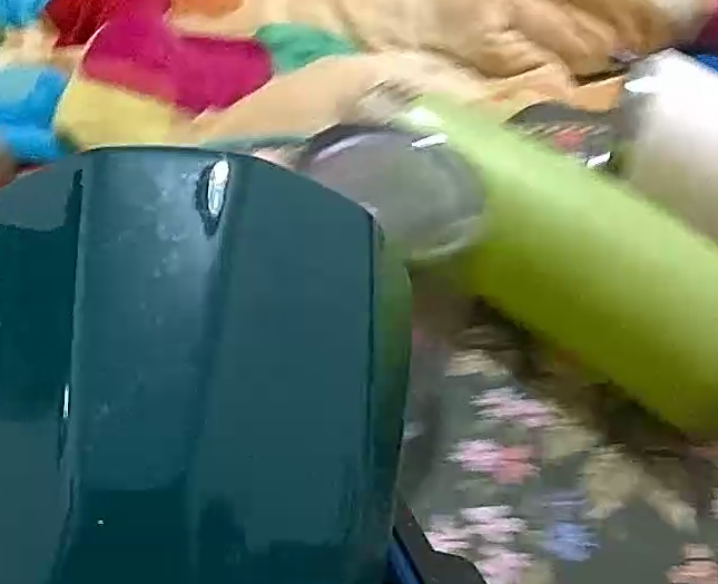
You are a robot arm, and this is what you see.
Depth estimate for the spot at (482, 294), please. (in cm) It's 25.7 cm away.
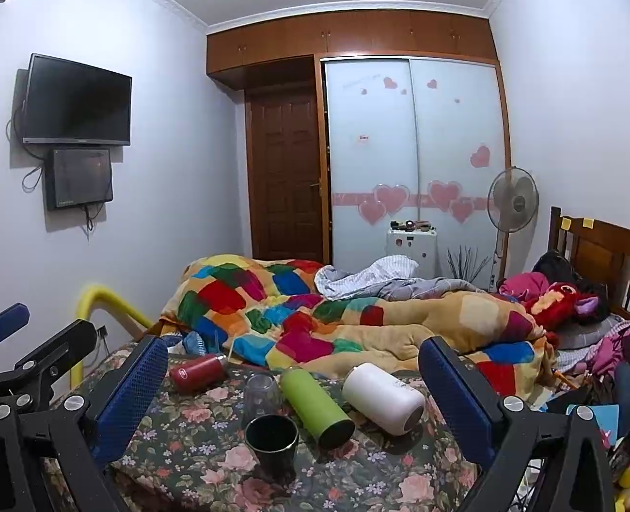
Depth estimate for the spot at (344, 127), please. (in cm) It's 223.5 cm away.
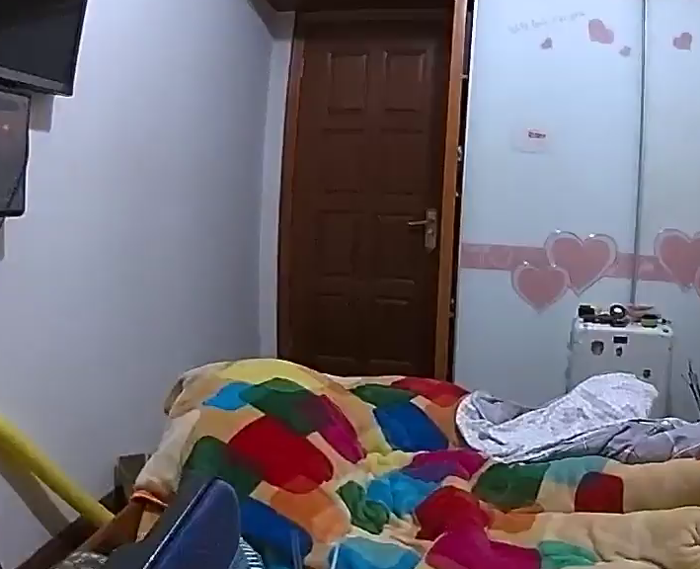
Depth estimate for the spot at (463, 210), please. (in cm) It's 236.4 cm away.
